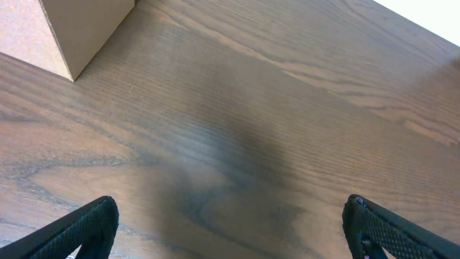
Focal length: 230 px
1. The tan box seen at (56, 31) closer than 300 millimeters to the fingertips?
yes
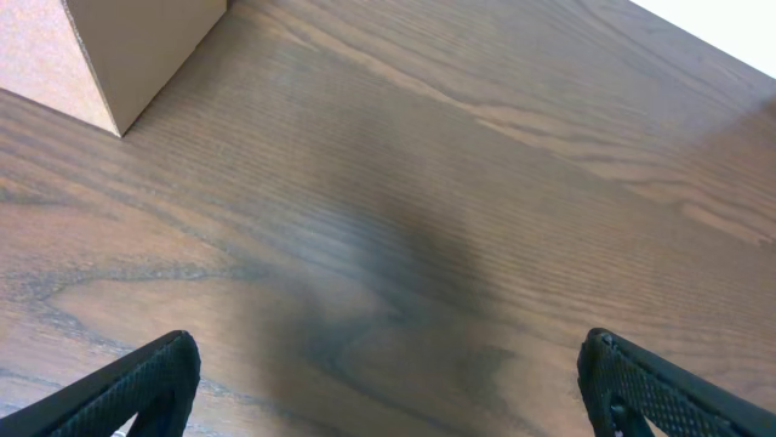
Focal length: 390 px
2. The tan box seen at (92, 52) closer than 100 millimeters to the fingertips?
no
